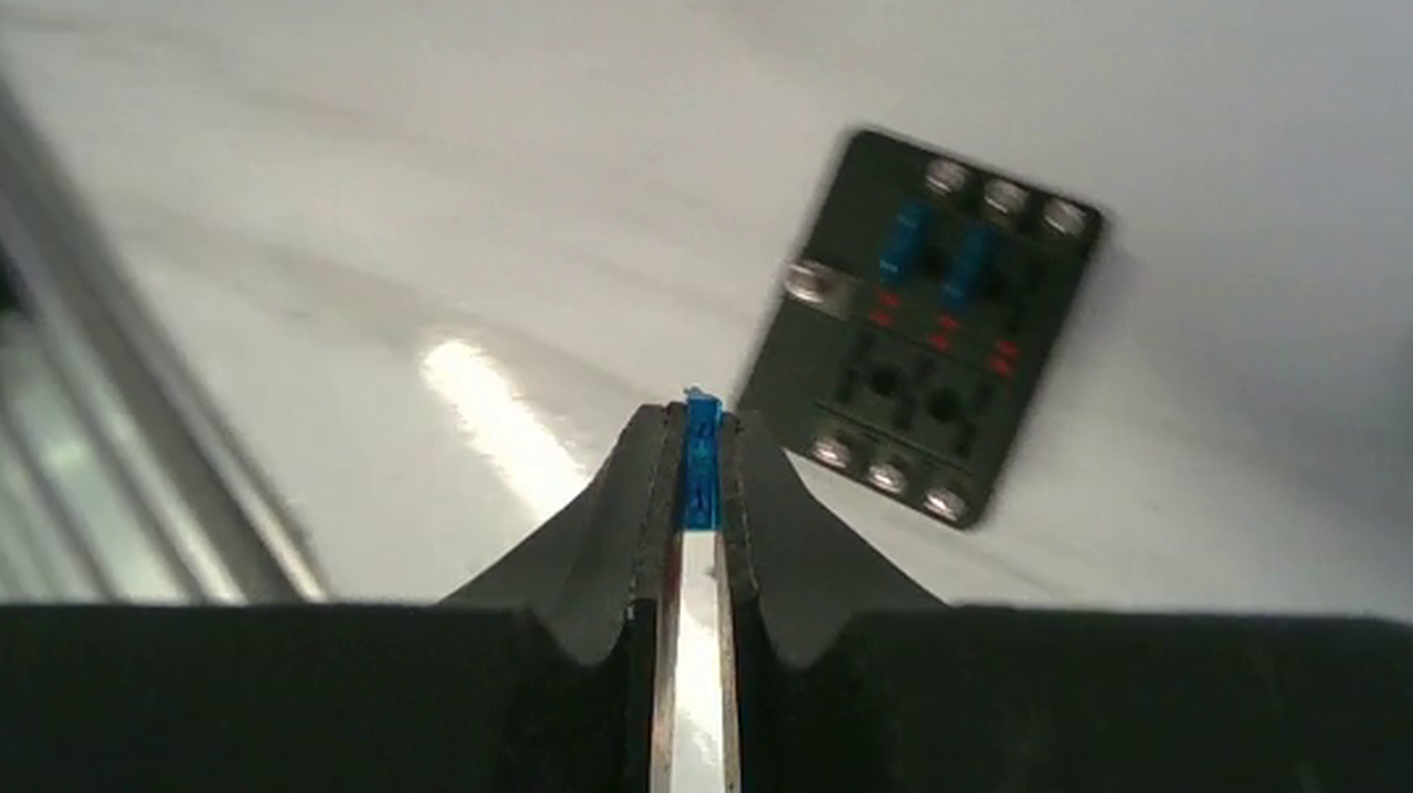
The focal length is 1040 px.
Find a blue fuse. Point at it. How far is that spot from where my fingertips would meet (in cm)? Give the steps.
Where the fingertips would meet: pixel (679, 431), depth ≈ 14.9 cm
Blue fuse: pixel (907, 240), depth ≈ 24.1 cm
Forward = object depth − fingertip depth = 24.1 − 14.9 = 9.2 cm
Right of the fingertips ≈ 4.9 cm
Down from the fingertips ≈ -3.3 cm
Total distance = √(forward² + right² + down²) = √(9.2² + 4.9² + (-3.3)²) = 10.9 cm
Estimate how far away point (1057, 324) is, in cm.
23.8
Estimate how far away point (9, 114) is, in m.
0.387
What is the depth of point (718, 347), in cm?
28.2
